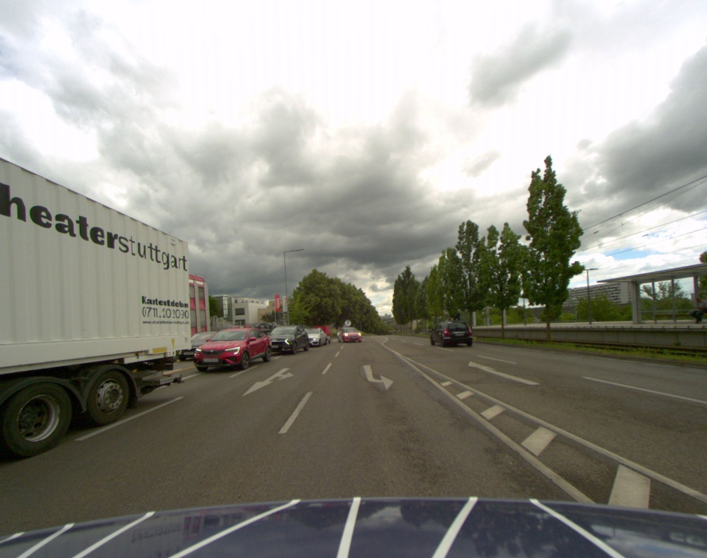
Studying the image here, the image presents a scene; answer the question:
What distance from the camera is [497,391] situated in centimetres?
772

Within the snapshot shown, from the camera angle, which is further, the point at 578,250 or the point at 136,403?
the point at 578,250

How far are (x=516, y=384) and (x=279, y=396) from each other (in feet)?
19.5

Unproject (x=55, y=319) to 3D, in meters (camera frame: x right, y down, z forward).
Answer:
(-4.11, 0.57, 4.79)

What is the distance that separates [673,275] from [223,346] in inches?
865

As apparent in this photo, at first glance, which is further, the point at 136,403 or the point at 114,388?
the point at 136,403

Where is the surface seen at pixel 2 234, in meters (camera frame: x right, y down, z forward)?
(-4.17, -0.50, 4.28)

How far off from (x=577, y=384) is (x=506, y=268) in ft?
50.0

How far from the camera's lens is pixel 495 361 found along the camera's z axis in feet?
43.5

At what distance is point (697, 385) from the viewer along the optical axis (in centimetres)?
749

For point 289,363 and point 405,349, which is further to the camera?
point 405,349

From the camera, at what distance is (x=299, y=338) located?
64.6ft

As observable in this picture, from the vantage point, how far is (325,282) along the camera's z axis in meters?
56.9

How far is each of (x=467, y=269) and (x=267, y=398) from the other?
23.5 m

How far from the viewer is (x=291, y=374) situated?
1170cm

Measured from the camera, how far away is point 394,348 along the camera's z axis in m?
22.4

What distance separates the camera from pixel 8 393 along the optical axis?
4.23 m

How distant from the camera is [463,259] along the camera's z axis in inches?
1126

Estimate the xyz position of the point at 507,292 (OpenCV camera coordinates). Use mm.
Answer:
(9837, 905, 21897)

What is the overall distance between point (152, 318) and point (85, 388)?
1.93 m

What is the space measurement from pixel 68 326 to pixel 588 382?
1066 cm

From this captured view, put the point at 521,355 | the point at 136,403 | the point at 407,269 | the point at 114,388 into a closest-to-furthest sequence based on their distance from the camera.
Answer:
the point at 114,388
the point at 136,403
the point at 521,355
the point at 407,269

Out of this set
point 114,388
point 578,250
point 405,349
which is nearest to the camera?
point 114,388
